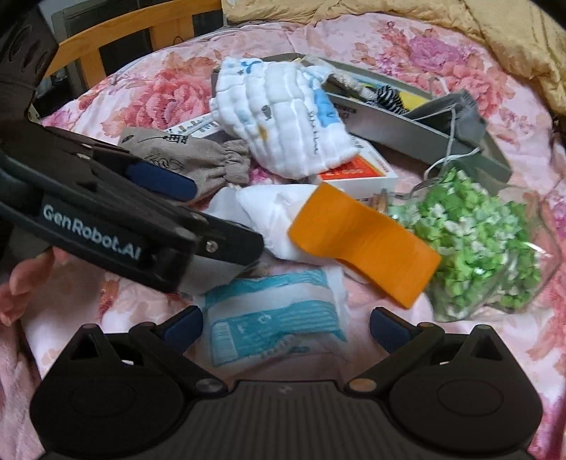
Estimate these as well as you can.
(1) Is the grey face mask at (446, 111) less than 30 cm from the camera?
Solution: yes
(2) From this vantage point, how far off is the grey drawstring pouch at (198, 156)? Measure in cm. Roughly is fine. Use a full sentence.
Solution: The grey drawstring pouch at (198, 156) is at a depth of 20 cm.
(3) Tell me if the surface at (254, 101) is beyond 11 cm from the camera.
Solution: yes
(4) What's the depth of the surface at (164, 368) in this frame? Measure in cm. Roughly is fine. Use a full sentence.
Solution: The surface at (164, 368) sits 6 cm from the camera.
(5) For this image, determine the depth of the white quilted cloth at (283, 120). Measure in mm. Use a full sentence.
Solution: The white quilted cloth at (283, 120) has a depth from the camera of 184 mm.
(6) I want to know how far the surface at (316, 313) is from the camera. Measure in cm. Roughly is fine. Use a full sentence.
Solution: From where the picture was taken, the surface at (316, 313) is about 14 cm away.
